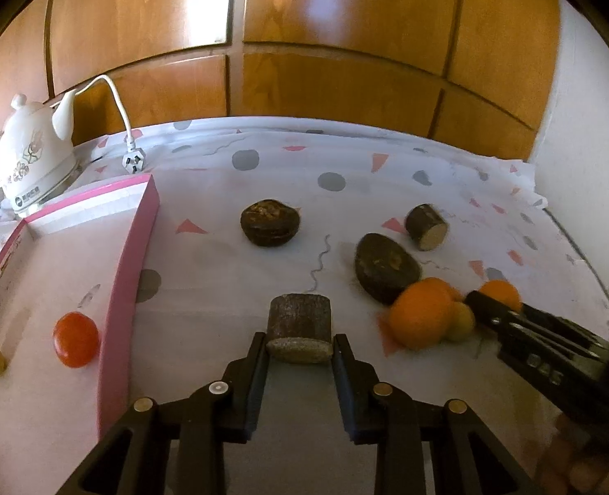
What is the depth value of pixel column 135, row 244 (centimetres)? 13.9 cm
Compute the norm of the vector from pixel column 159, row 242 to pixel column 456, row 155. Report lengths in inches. 20.9 in
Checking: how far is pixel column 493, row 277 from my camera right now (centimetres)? 19.2 cm
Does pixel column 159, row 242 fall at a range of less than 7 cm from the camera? no
